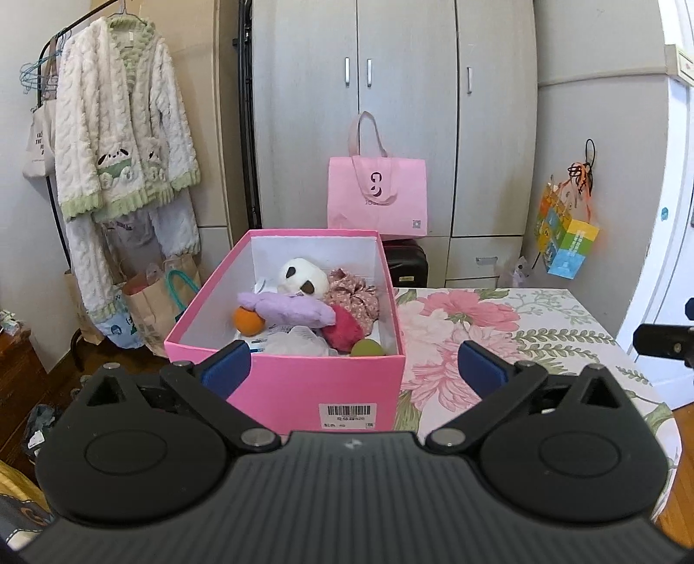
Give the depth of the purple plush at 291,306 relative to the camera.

Around 352 mm

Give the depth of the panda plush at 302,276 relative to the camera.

Around 450 mm

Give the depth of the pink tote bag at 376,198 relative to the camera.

Around 997 mm

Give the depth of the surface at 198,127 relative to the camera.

Around 1054 mm

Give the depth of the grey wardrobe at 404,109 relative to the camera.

Around 989 mm

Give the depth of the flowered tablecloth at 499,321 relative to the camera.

Around 461 mm

